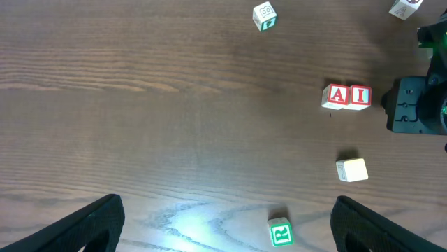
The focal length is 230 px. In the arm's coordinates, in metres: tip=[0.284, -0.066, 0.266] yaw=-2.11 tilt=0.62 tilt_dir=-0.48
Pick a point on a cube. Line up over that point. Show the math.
Cube: at (339, 96)
Spot straight below the gripper: (231, 175)
Gap right in the image: about 0.163 m
Gap up in the image: about 0.121 m
Image right, in the arm's axes = (cos(yaw), sin(yaw)) = (cos(-2.11), sin(-2.11)) = (-0.513, -0.858)
Image up, in the arm's axes = (-sin(yaw), cos(yaw)) = (0.858, -0.513)
Move = gap right * image right + gap up * image up = 0.163 * (-0.513, -0.858) + 0.121 * (0.858, -0.513) = (0.020, -0.202) m
Goal = tip + move = (0.284, -0.066) + (0.020, -0.202) = (0.304, -0.268) m
Distance to move = sqrt(0.020^2 + (-0.202)^2) = 0.203 m
Lined up to begin with (within 0.02 m)? 0.203 >= 0.02, so no
